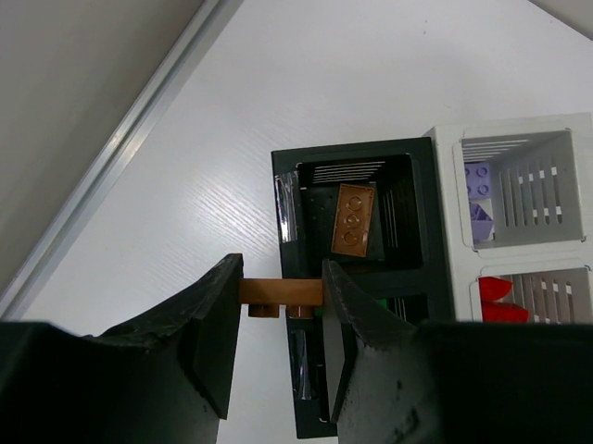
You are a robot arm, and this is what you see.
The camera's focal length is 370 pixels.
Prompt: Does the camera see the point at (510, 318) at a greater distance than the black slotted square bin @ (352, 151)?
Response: Yep.

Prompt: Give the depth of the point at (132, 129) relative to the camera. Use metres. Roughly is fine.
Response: 0.38

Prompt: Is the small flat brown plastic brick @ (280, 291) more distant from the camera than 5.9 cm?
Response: Yep.

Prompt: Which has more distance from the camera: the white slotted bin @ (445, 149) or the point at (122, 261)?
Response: point at (122, 261)

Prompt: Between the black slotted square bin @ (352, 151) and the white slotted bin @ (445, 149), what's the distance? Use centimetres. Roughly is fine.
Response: 6

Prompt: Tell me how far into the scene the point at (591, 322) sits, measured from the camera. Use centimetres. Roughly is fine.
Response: 24

